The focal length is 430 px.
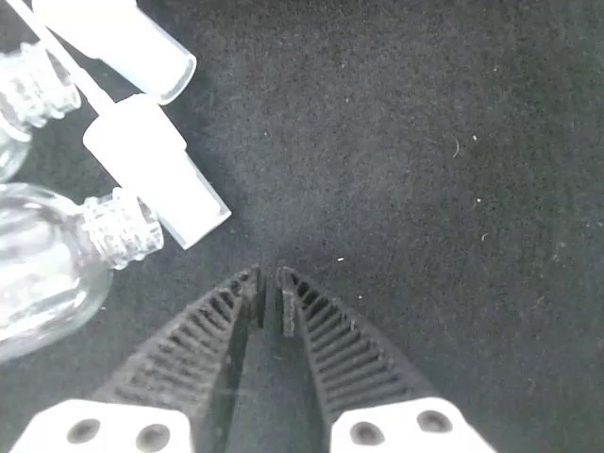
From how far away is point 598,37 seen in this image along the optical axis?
0.489 ft

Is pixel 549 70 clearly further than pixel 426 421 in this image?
Yes

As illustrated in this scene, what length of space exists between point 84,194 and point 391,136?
0.104m

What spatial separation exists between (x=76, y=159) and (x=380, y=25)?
0.110 meters

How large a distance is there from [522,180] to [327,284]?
0.076 meters

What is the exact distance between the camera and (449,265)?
0.148m

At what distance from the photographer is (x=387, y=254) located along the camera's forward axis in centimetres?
14.6

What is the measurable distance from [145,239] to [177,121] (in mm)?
42

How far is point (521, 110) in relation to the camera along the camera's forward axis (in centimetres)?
14.9

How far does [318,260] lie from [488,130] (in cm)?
7.4

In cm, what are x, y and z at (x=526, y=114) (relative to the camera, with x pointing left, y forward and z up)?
(-7.9, 14.9, 3.7)

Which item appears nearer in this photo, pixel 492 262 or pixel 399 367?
pixel 399 367

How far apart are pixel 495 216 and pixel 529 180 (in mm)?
17

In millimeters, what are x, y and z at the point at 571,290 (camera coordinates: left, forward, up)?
(-96, 150, -24)

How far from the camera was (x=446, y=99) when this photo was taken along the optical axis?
0.482 feet

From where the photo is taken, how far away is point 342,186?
5.70 inches

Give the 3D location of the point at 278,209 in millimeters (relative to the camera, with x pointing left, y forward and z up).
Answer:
(6, 144, 4)

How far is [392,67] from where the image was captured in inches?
5.73

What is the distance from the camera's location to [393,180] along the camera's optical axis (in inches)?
5.75

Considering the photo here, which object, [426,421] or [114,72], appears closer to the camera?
[426,421]

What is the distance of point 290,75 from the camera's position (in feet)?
0.470
